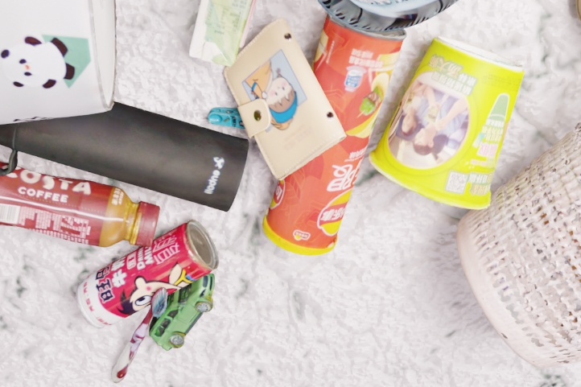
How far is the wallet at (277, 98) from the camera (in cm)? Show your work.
Opposite edges: (248, 43), (311, 161)
Real size across the line of sight ≈ 11.3 cm
Apparent size = √((311 - 248)² + (161 - 43)²) = 134 px
Focal length ≈ 740 px
Depth = focal length · real size / apparent size = 740 · 11.3 / 134 = 62.4 cm
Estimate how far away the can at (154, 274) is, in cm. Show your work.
Opposite edges: (81, 311), (211, 240)
Real size across the line of sight ≈ 14.3 cm
Apparent size = √((211 - 81)² + (311 - 240)²) = 148 px
Depth = focal length · real size / apparent size = 740 · 14.3 / 148 = 71.5 cm
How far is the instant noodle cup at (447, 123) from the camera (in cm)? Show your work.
Opposite edges: (486, 52), (424, 196)
Real size across the line of sight ≈ 13.5 cm
Apparent size = √((486 - 424)² + (196 - 52)²) = 157 px
Depth = focal length · real size / apparent size = 740 · 13.5 / 157 = 63.6 cm
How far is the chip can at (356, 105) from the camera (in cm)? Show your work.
Opposite edges: (365, 33), (296, 254)
Real size across the line of sight ≈ 20.3 cm
Apparent size = √((365 - 296)² + (254 - 33)²) = 232 px
Depth = focal length · real size / apparent size = 740 · 20.3 / 232 = 64.8 cm
